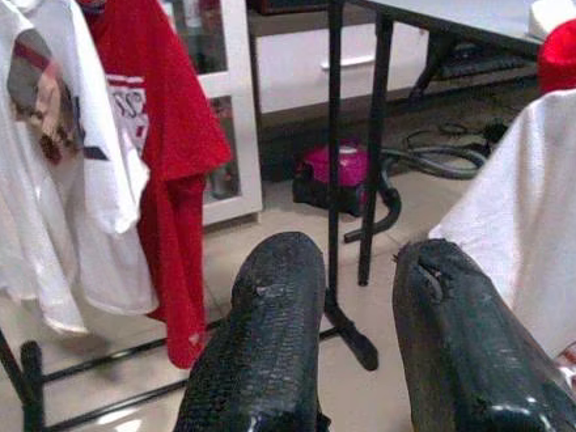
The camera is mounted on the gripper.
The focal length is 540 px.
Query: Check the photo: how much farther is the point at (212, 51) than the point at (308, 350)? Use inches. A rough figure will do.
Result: 50 inches
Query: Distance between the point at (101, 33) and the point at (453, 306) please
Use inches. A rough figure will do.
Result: 31 inches
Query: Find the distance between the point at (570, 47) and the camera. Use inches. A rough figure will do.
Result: 24 inches
